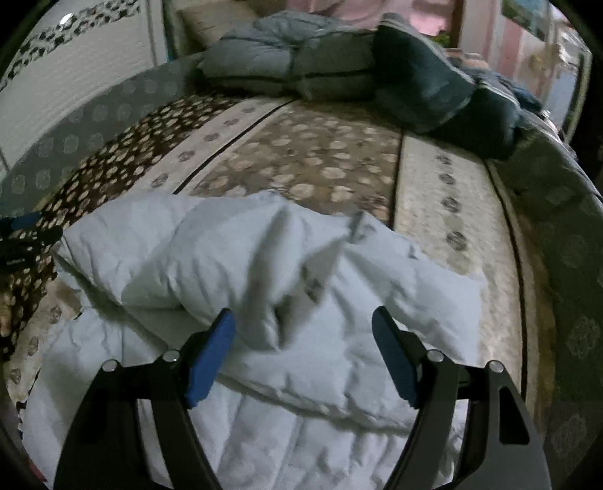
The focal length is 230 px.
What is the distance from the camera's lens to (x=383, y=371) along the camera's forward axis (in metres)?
0.19

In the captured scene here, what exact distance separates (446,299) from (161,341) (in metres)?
0.32

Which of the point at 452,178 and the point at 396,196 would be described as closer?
the point at 396,196

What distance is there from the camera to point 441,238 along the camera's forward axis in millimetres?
368

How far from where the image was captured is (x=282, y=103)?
73.3 cm

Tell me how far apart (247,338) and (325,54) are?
0.92 m

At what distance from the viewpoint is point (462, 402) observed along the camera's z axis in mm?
161

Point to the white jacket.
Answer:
(286, 271)

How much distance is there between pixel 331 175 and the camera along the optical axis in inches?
17.57

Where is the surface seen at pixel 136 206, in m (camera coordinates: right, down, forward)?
(-0.198, -0.050, 0.223)

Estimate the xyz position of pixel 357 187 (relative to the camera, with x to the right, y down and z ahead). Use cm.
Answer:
(10.7, -11.5, 42.6)

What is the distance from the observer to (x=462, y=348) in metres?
0.18

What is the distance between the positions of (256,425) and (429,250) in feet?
1.17

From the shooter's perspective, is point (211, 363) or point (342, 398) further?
point (342, 398)

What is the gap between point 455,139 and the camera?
573 millimetres

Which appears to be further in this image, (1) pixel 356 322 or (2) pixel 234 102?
(2) pixel 234 102

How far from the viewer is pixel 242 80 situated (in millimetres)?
767

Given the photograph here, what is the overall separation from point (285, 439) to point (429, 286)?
0.22m
